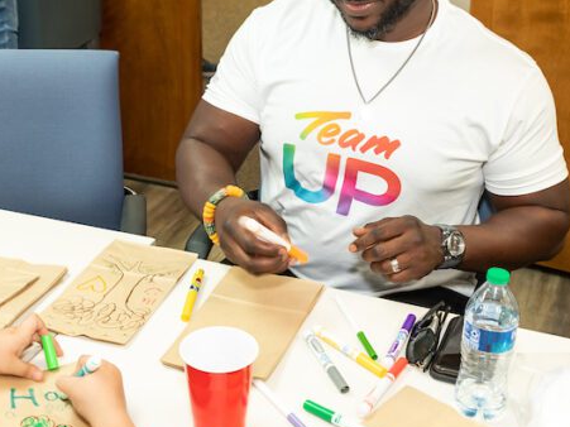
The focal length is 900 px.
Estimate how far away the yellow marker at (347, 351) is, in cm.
133.1
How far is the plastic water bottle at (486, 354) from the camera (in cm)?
125.6
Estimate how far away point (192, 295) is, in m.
1.450
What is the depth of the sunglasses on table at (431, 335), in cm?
132.6
